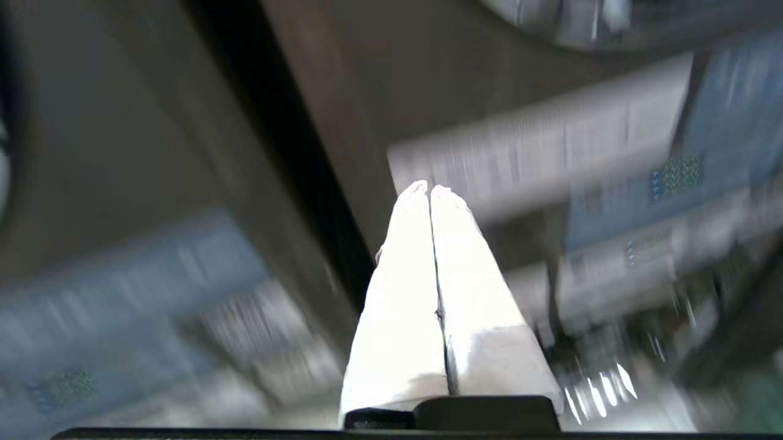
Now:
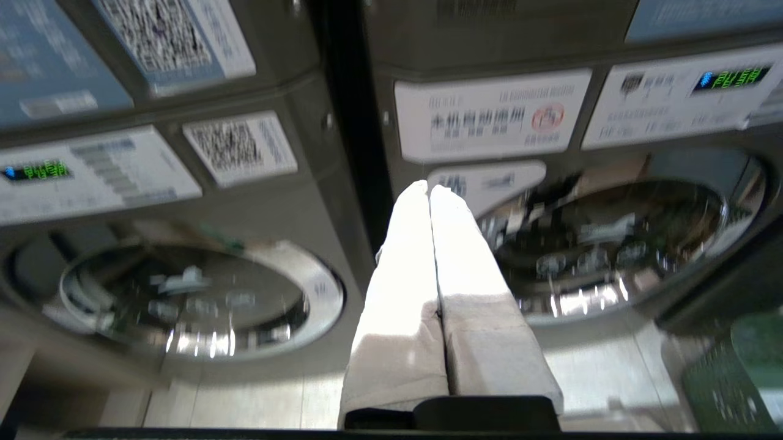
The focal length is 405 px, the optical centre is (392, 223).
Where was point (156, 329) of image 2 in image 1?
out of view
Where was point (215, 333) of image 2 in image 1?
out of view
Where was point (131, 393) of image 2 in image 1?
out of view
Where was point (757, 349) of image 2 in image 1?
out of view
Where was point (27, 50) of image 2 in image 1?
[166, 373]
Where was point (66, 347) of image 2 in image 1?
out of view
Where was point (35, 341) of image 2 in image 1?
out of view
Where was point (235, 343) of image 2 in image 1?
out of view
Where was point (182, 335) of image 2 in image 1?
out of view
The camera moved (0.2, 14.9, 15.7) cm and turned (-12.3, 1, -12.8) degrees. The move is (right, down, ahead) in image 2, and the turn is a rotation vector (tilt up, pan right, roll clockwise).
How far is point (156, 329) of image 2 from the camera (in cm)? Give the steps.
Same point in image 1: out of view, so can't triangulate
Estimated depth ≈ 84.2 cm
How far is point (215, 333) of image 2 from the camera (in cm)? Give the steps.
Same point in image 1: out of view, so can't triangulate
Estimated depth ≈ 87.8 cm
